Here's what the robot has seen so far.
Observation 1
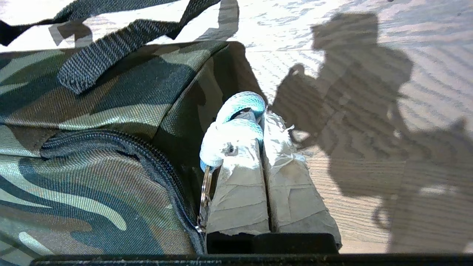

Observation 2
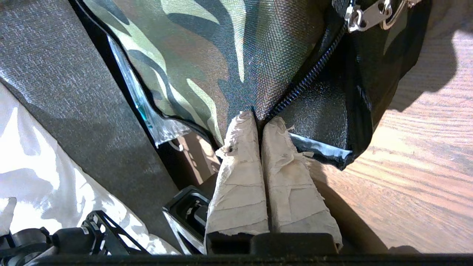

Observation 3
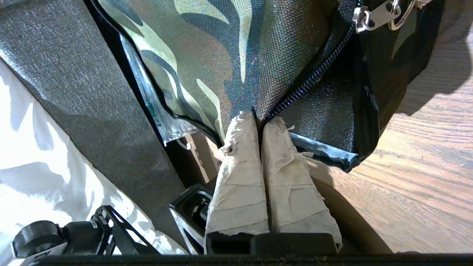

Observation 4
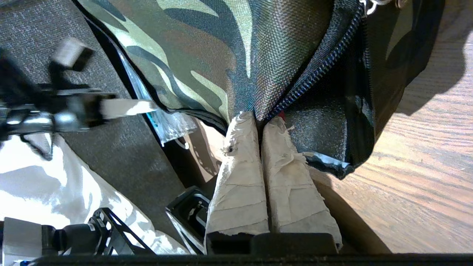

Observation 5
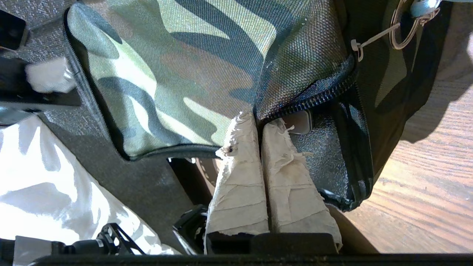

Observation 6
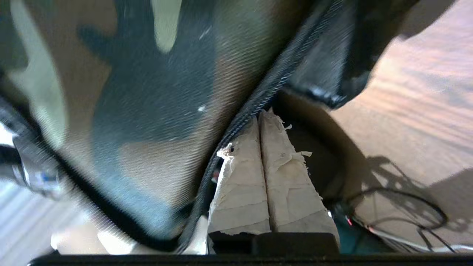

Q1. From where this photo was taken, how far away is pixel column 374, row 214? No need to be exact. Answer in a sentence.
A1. The camera sees pixel column 374, row 214 at a depth of 29 inches.

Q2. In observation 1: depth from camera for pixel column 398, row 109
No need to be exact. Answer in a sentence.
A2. Pixel column 398, row 109 appears at a camera distance of 10 inches.

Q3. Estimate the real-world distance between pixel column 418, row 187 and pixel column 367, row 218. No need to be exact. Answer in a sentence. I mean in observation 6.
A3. The 3D distance between pixel column 418, row 187 and pixel column 367, row 218 comes to 13 inches.

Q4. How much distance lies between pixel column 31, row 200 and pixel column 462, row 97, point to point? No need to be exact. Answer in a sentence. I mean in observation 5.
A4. Pixel column 31, row 200 and pixel column 462, row 97 are 34 inches apart.

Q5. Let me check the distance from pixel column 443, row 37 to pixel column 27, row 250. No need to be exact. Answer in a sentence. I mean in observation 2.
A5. The real-world distance between pixel column 443, row 37 and pixel column 27, row 250 is approximately 31 inches.

